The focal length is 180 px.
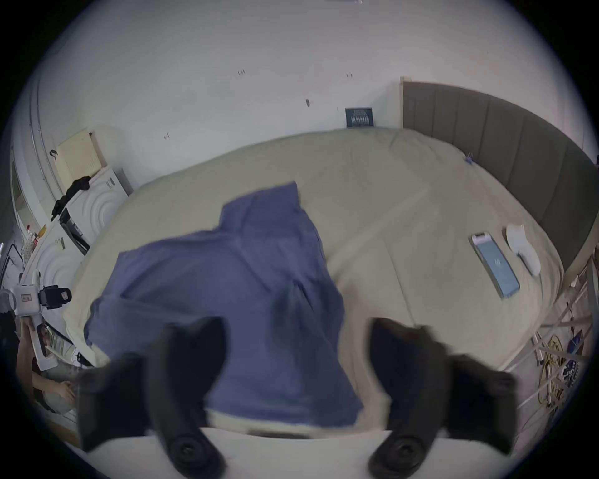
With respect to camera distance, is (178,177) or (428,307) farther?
(178,177)

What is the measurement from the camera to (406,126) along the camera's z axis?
772mm

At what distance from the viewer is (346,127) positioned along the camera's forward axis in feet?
3.099

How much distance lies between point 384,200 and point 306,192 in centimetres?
18.5

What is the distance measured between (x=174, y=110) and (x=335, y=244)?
4.243 ft

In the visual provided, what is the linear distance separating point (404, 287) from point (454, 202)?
278 millimetres

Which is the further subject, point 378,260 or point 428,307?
point 378,260

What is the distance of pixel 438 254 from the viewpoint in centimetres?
24.3

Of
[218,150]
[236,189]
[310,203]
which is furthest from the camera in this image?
[218,150]

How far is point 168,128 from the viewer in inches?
32.48

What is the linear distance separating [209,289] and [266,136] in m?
1.008

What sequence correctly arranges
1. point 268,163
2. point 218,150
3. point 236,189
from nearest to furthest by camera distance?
point 236,189
point 268,163
point 218,150

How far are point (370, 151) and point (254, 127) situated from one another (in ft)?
2.430

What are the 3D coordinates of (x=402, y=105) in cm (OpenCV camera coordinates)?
(61.9, -80.6, 74.1)

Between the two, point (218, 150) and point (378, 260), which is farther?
point (218, 150)

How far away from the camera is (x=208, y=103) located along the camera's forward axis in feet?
2.528

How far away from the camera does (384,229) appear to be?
303mm

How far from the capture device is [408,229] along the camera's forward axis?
0.956 ft

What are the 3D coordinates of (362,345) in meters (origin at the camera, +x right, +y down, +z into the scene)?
(0.079, 0.132, 0.187)

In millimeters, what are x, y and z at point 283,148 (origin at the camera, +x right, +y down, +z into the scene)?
(-71, -411, 728)

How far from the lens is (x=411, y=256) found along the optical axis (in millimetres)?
254

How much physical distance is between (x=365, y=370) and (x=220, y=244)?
0.312m

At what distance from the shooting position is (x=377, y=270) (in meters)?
0.252
